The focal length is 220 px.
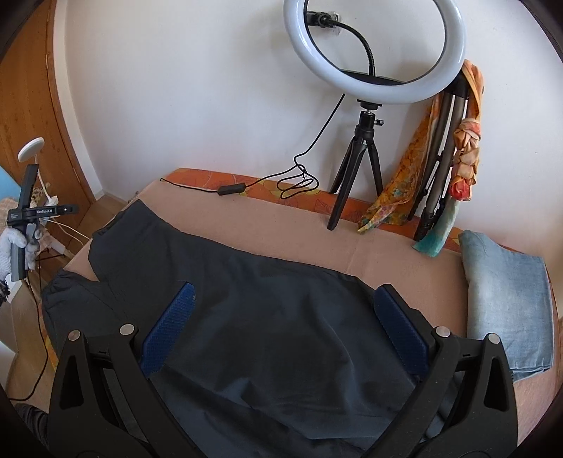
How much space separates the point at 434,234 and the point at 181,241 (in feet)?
1.420

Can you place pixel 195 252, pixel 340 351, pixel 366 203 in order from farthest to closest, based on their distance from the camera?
pixel 366 203, pixel 195 252, pixel 340 351

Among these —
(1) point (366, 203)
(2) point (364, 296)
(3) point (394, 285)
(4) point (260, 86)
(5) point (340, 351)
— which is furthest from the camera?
(1) point (366, 203)

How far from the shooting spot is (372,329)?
0.713 ft

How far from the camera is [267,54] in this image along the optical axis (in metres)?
0.319

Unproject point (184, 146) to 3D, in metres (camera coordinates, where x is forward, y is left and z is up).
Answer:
(0.552, 0.280, 0.217)

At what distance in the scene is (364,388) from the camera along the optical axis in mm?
162

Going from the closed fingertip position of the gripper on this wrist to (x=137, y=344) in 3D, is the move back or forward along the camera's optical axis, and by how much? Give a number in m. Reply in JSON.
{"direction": "back", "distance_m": 0.071}

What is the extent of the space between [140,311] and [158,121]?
53.8cm

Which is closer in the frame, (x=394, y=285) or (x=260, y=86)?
(x=394, y=285)

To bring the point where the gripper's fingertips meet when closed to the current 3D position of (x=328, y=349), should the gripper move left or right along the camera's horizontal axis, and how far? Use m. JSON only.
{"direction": "right", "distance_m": 0.048}

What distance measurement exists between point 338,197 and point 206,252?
234 millimetres

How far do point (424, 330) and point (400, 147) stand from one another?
0.363 meters

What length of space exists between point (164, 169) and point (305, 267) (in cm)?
62.3

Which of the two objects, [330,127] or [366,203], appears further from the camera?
[366,203]

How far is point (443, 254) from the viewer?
1.033ft

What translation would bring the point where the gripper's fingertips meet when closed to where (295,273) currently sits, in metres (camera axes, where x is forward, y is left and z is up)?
(0.163, -0.016, -0.033)

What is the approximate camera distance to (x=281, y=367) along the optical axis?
194 millimetres

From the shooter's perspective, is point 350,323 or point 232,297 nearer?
point 350,323

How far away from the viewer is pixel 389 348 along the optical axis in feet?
0.639

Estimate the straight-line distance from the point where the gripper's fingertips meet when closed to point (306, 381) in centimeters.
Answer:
13.8

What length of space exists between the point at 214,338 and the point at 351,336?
160 mm

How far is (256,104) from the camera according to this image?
40.0 cm

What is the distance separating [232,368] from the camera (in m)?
0.195

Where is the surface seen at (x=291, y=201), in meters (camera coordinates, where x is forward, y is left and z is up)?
(0.447, -0.018, 0.043)

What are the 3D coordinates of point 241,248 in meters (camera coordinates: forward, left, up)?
(0.359, 0.068, -0.044)

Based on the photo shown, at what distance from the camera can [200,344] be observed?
0.220 m
